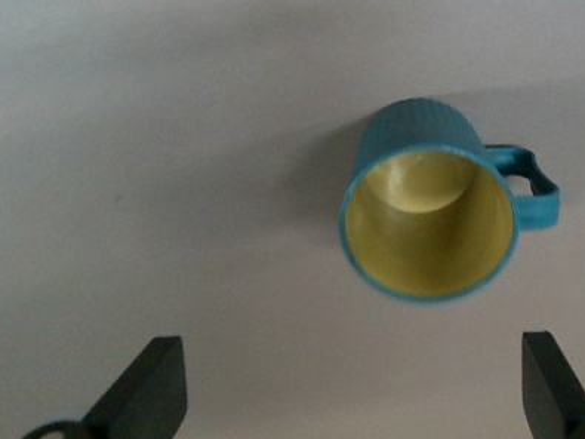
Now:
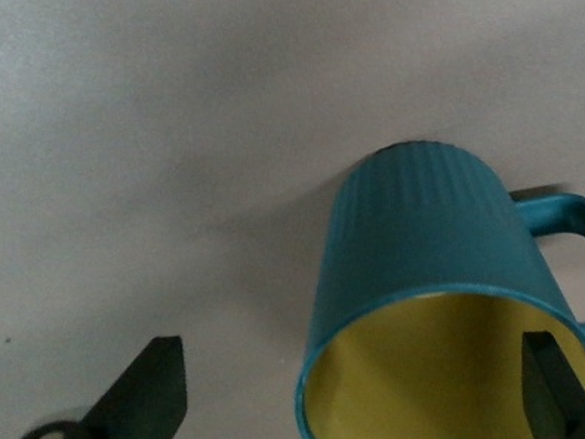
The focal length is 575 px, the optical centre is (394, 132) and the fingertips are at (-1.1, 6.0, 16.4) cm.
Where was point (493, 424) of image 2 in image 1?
[455, 255]
